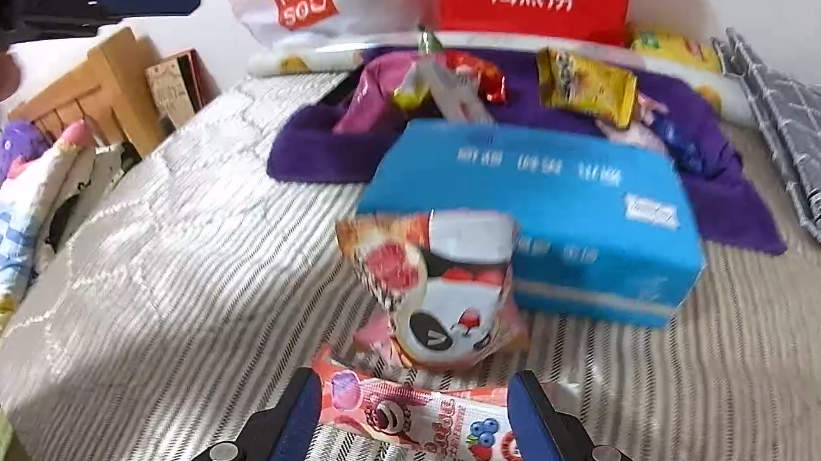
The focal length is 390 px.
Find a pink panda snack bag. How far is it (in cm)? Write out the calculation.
Location: (438, 270)
Endpoints: (424, 213), (440, 368)
Span in pixels = √((440 - 424)² + (368 - 213)²) = 156 px
Actual span ≈ 5.1 cm
Depth = focal length · actual span / span in pixels = 390 · 5.1 / 156 = 12.7 cm
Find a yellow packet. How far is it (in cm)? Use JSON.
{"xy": [573, 83], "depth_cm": 26.6}
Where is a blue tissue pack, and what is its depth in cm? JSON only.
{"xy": [609, 238], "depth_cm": 14.3}
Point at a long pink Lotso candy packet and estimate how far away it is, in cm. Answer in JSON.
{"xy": [463, 426], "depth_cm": 13.1}
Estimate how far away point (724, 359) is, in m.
0.156
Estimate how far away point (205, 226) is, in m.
0.269
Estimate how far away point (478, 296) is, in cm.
11.7
